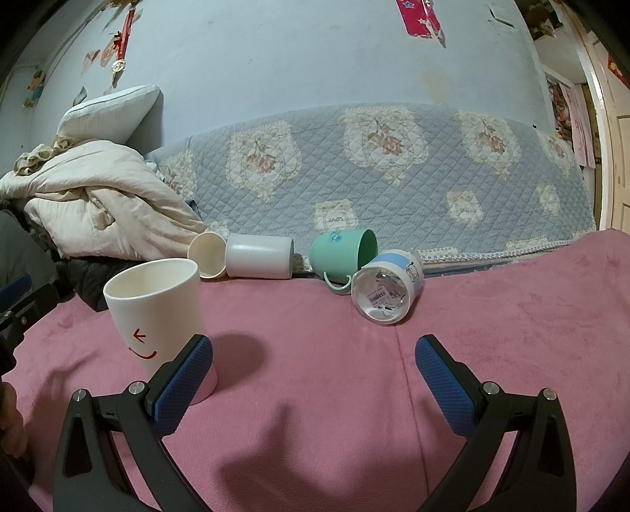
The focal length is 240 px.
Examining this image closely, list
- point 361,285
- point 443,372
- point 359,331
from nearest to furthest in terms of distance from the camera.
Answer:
point 443,372 < point 359,331 < point 361,285

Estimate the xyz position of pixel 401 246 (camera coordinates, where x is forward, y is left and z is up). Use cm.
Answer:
(45.1, -17.0, 3.7)

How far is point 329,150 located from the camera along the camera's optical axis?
1.622 feet

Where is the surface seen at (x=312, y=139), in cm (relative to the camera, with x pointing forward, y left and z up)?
(49.8, 0.4, 28.6)

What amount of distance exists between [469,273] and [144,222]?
587 millimetres

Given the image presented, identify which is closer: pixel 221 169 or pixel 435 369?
pixel 435 369

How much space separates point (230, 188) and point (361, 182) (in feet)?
1.017

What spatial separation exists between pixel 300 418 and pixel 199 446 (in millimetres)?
81

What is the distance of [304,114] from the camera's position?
1.622 ft

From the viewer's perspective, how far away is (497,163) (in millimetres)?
421

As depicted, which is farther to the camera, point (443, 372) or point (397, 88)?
point (397, 88)

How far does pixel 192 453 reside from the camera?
0.116m

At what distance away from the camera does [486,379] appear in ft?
0.490

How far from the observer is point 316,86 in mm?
524

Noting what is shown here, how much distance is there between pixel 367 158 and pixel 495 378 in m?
0.469

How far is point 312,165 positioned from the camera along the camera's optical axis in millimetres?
507

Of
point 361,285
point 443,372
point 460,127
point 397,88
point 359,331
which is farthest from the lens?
point 397,88

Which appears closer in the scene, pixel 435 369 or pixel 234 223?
pixel 435 369

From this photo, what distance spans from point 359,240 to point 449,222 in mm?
248

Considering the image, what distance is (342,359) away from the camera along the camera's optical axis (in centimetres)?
22.8

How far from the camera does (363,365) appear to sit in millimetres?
220

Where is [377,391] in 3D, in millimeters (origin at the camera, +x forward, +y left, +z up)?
(187, -55, -110)

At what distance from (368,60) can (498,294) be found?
0.648 m
